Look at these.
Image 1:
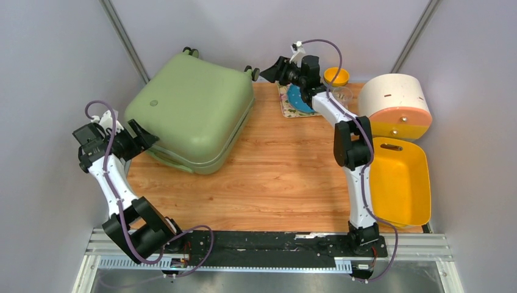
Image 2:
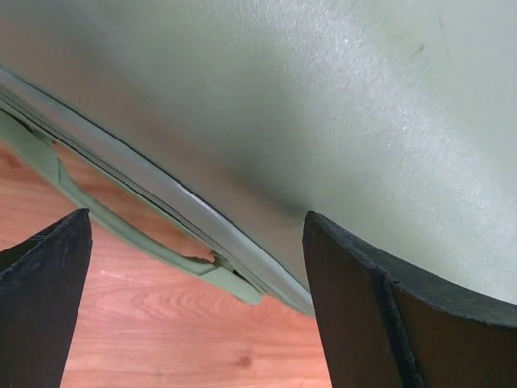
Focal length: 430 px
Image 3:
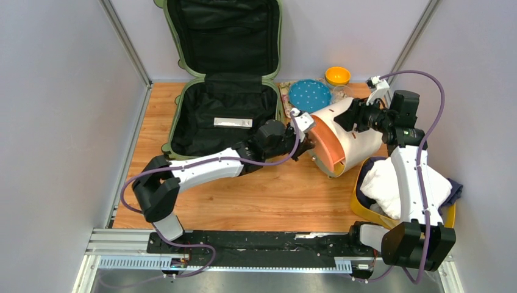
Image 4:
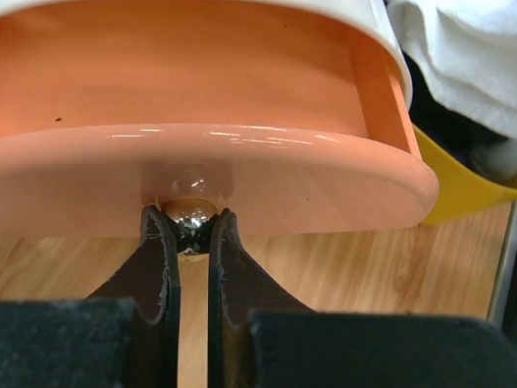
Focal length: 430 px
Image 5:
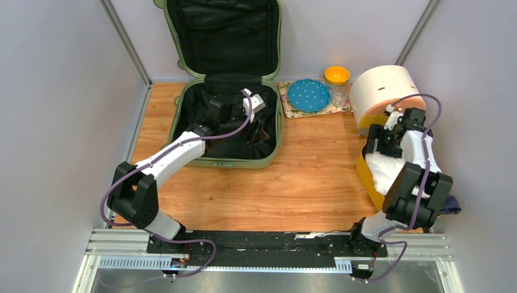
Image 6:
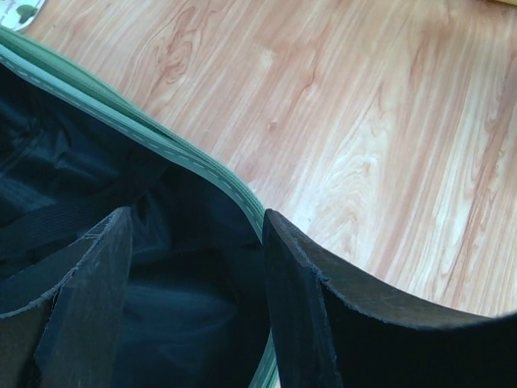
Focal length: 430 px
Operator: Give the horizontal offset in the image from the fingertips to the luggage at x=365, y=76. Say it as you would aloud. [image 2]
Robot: Five centimetres to the right
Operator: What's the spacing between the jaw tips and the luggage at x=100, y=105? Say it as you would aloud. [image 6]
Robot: Eleven centimetres
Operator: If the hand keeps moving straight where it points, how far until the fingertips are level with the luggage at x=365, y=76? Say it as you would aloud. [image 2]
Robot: Three centimetres
